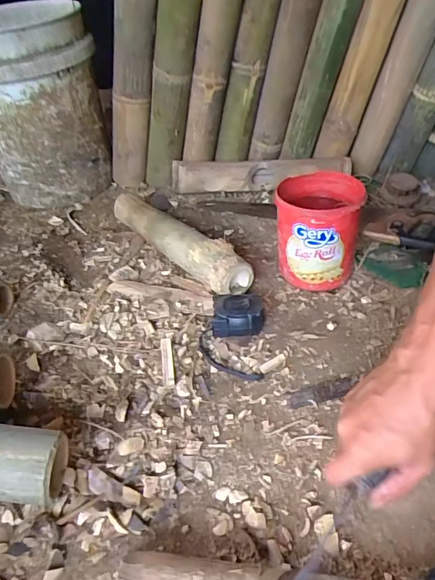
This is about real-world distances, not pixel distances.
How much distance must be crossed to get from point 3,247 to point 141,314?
39.0 cm

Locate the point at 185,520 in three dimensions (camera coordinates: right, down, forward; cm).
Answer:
(-3.4, 24.7, 47.2)

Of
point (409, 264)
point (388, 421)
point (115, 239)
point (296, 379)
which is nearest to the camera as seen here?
point (388, 421)

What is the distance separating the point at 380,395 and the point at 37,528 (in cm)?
38.4

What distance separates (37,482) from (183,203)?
26.48 inches

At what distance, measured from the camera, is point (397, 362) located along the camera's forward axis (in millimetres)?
368

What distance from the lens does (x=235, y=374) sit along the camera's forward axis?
621 millimetres

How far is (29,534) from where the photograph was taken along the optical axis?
18.51 inches

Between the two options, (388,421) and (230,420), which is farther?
(230,420)

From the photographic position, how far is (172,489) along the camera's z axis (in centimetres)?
49.7

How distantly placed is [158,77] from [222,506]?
2.546 feet

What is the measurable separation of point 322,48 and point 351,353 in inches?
24.31

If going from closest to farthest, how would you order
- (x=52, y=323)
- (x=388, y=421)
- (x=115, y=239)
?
(x=388, y=421) < (x=52, y=323) < (x=115, y=239)

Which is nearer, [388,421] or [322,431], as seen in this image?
[388,421]

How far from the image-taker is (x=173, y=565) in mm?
399

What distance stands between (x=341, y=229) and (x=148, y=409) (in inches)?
15.32

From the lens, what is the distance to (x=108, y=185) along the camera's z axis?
1.05 metres

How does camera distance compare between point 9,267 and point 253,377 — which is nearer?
point 253,377

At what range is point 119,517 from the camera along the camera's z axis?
0.47 metres

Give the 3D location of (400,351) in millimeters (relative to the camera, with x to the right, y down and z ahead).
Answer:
(152, 51, 367)

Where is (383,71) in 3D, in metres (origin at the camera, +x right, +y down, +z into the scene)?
(0.344, -0.453, 0.914)

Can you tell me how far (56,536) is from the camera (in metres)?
0.47

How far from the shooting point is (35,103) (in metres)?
0.84
